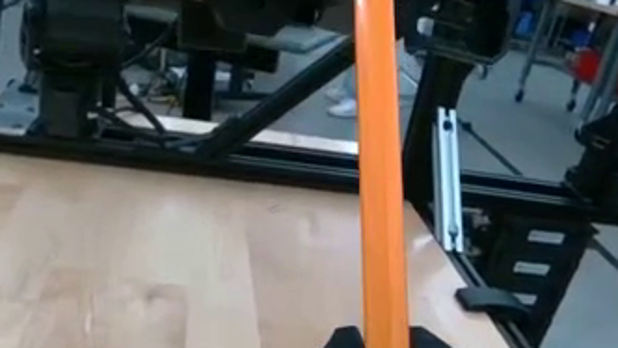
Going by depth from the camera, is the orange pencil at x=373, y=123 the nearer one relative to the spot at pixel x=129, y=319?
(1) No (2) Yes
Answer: (2) Yes
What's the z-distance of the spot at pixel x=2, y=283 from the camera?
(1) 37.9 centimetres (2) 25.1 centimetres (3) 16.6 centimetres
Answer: (1) 37.9 centimetres
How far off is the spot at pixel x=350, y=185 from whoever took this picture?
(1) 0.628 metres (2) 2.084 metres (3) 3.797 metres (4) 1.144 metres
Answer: (1) 0.628 metres
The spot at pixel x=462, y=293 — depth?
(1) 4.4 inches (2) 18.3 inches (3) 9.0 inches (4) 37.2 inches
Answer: (2) 18.3 inches
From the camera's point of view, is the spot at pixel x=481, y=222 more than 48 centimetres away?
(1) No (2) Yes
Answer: (2) Yes
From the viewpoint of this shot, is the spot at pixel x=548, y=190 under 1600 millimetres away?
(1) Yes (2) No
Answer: (1) Yes
